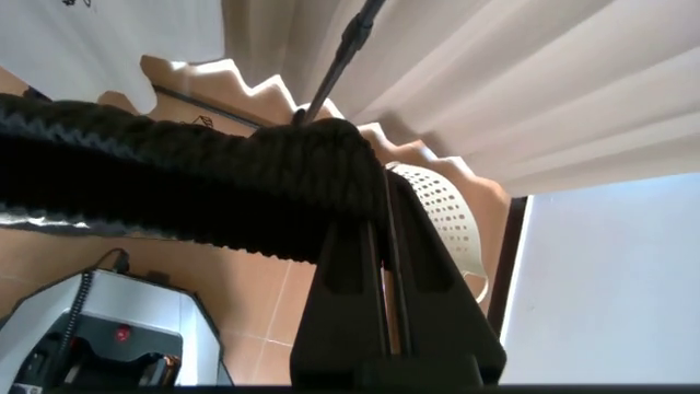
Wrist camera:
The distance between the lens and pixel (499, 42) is 73.0 cm.
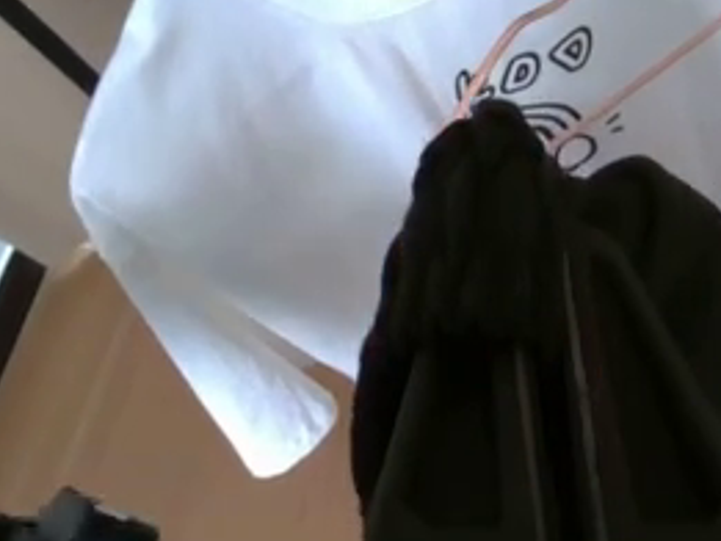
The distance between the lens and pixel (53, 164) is 149.0 cm.
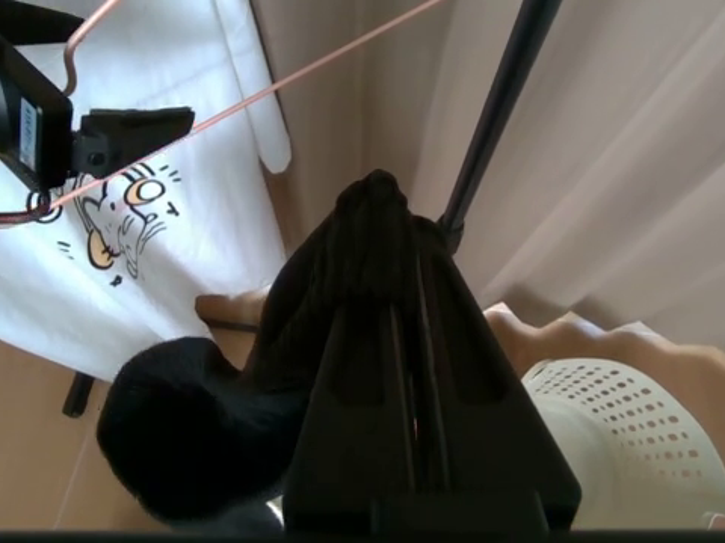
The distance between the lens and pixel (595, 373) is 101.2 cm.
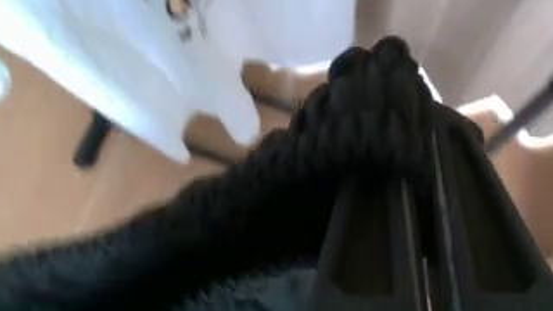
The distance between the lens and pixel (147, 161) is 131.6 cm.
